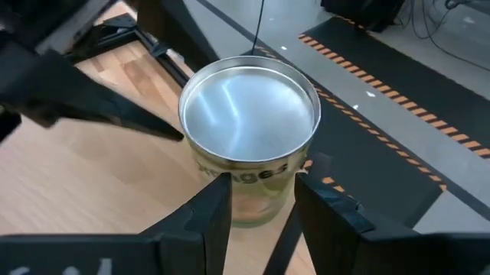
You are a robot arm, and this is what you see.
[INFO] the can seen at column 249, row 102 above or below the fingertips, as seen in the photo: above
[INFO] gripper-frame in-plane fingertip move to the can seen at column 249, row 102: left: 0.8 centimetres and up: 2.8 centimetres
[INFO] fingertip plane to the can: 3.2 centimetres
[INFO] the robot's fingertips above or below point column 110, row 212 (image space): above
